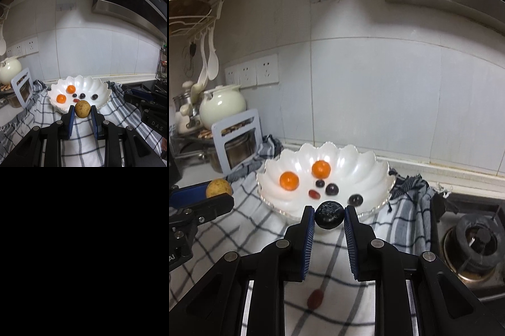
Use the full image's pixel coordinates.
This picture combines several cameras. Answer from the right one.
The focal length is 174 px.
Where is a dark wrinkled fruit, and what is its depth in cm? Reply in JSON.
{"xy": [328, 214], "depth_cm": 11.6}
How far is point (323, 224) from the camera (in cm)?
11.6
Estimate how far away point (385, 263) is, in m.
0.062
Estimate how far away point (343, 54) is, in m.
0.369
